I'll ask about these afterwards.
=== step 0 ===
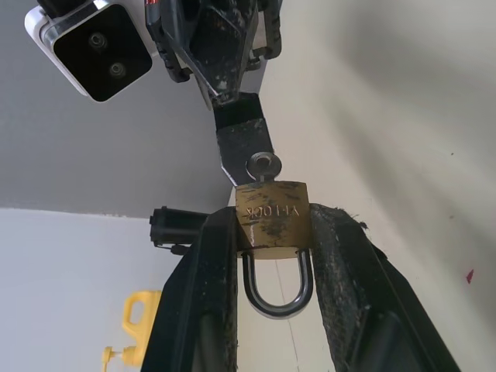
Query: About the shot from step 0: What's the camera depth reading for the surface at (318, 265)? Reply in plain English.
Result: Roughly 3.4 inches.
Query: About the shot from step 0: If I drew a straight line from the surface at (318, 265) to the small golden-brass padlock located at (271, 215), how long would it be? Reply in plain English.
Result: Roughly 0.8 inches in a straight line.
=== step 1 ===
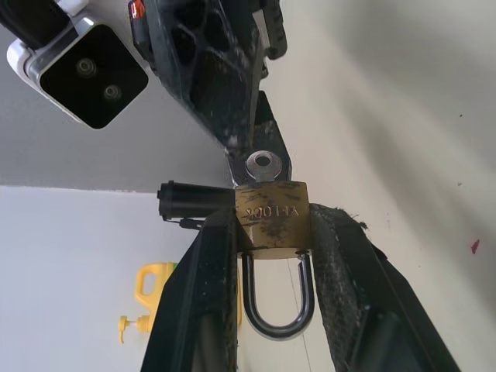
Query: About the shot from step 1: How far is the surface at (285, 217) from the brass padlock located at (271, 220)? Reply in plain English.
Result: It comes to 0.2 inches.
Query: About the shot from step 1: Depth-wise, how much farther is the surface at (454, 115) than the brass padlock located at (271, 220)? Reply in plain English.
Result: Just about 2.0 inches.
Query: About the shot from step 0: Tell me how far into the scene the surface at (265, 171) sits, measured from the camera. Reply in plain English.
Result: Around 4.4 inches.
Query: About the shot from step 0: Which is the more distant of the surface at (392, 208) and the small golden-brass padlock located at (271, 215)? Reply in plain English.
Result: The more distant is the surface at (392, 208).
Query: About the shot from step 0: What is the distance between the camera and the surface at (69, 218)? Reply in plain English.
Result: Roughly 33.9 inches.
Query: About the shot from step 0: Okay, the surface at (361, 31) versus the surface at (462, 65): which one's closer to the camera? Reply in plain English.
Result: It looks like the surface at (462, 65) is nearer.
